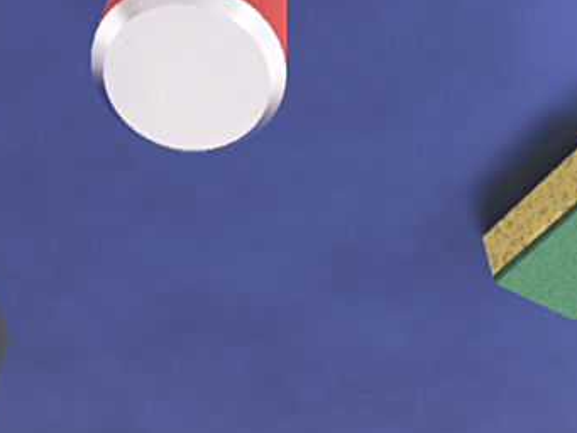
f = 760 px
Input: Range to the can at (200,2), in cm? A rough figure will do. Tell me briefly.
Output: About 19 centimeters from the camera.
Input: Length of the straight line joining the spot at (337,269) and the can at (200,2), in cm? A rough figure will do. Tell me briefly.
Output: Looks like 27 centimeters.
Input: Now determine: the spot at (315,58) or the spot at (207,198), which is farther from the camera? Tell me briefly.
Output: the spot at (207,198)
